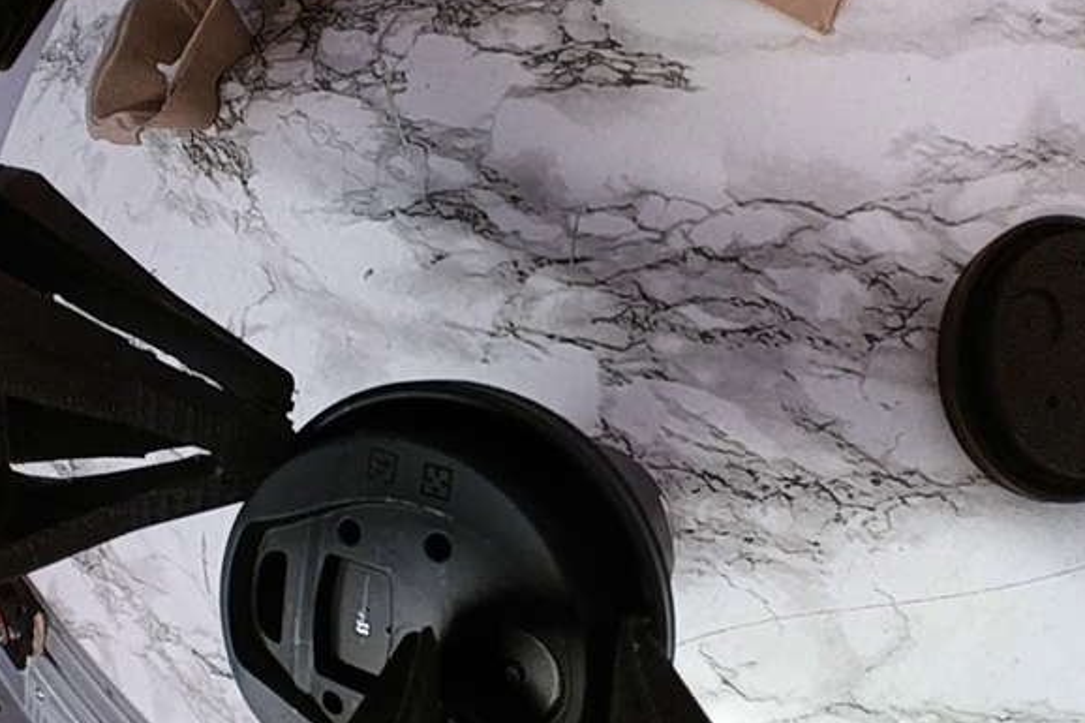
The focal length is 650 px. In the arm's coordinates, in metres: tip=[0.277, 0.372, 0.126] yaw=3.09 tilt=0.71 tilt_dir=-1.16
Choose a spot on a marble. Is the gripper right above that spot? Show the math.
Marble: at (517, 156)
Spot straight below the gripper: (526, 658)
Error right in the image ≈ -0.044 m
Error up in the image ≈ 0.139 m
Image right, in the arm's axes = (cos(yaw), sin(yaw)) = (cos(3.09), sin(3.09)) = (-0.999, 0.052)
Image up, in the arm's axes = (-sin(yaw), cos(yaw)) = (-0.052, -0.999)
Move = error right × image right + error up × image up = -0.044 × (-0.999, 0.052) + 0.139 × (-0.052, -0.999) = (0.037, -0.141) m
Goal = tip + move = (0.277, 0.372) + (0.037, -0.141) = (0.314, 0.231) m
Length of the move = √(0.037² + (-0.141)²) = 0.146 m
Lined up (within 0.02 m)? 0.146 ≥ 0.02, so no
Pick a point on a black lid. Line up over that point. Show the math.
Black lid: at (1037, 331)
Spot straight below the gripper: (526, 658)
Error right in the image ≈ 0.124 m
Error up in the image ≈ 0.057 m
Image right, in the arm's axes = (cos(yaw), sin(yaw)) = (cos(3.09), sin(3.09)) = (-0.999, 0.052)
Image up, in the arm's axes = (-sin(yaw), cos(yaw)) = (-0.052, -0.999)
Move = error right × image right + error up × image up = 0.124 × (-0.999, 0.052) + 0.057 × (-0.052, -0.999) = (-0.127, -0.050) m
Goal = tip + move = (0.277, 0.372) + (-0.127, -0.050) = (0.150, 0.322) m
Length of the move = √((-0.127)² + (-0.050)²) = 0.136 m
Lined up already (within 0.02 m)? 0.136 ≥ 0.02, so no
